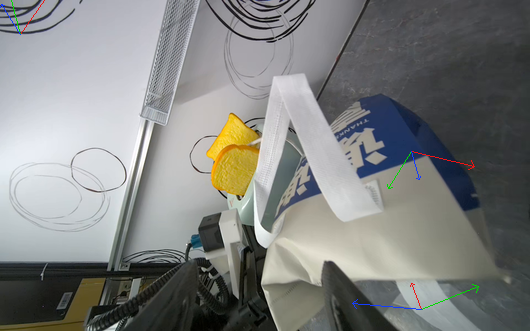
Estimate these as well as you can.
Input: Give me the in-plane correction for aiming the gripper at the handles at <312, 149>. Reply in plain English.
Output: The lateral and vertical move bringing the gripper in line with the handles at <312, 149> is 38 mm right and 36 mm up.
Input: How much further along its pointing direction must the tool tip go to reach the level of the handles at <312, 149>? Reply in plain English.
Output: Along the tool axis, the handles at <312, 149> sits beyond the tool tip by 64 mm.
